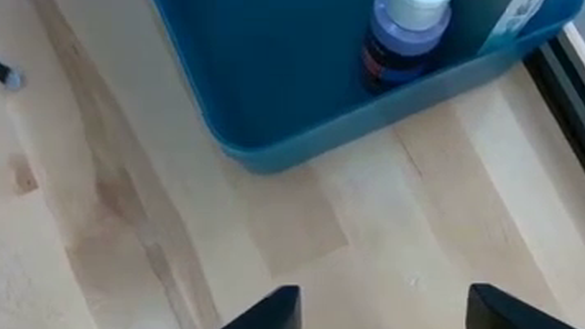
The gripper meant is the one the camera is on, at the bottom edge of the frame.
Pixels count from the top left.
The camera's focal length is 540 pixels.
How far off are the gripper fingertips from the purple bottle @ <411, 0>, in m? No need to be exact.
0.14 meters
